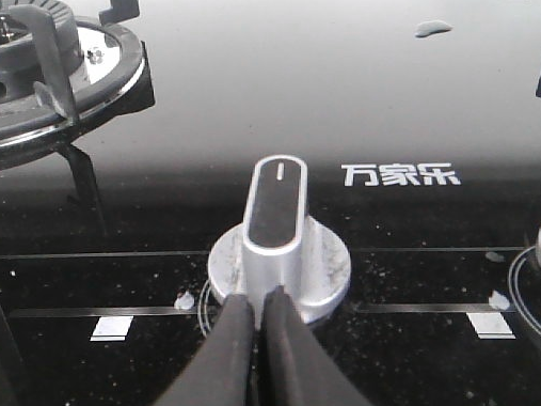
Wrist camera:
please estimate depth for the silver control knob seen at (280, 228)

132 mm.

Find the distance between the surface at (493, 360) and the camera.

145 mm.

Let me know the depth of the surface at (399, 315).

158 mm.

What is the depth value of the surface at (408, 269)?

174 mm.

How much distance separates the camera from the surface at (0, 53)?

255 mm.

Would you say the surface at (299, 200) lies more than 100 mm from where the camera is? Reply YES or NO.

YES.

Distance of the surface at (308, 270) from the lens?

143 mm.

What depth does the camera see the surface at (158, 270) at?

178 mm.

